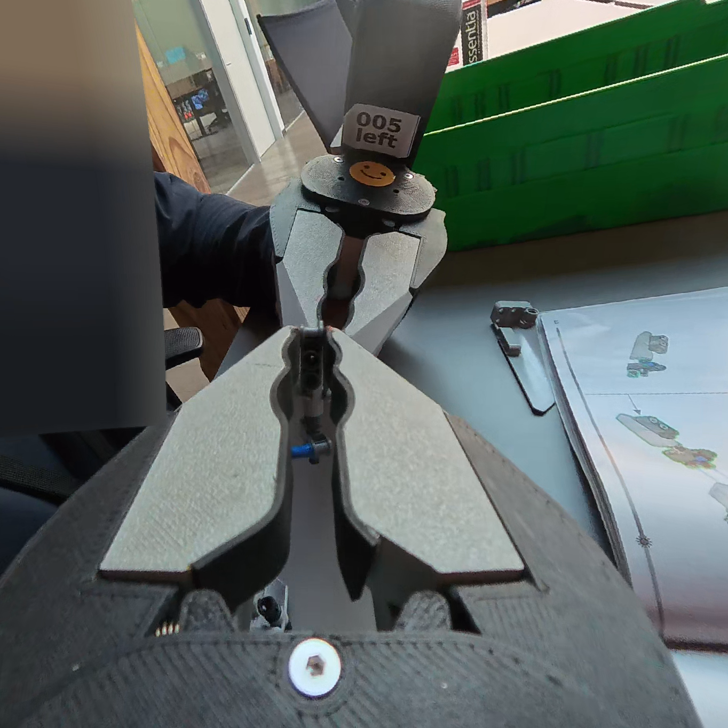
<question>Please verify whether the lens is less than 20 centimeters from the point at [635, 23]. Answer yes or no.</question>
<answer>no</answer>
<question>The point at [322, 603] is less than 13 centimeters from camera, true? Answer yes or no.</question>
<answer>no</answer>
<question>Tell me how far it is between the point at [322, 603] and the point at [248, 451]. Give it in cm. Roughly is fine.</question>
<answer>roughly 13 centimeters</answer>
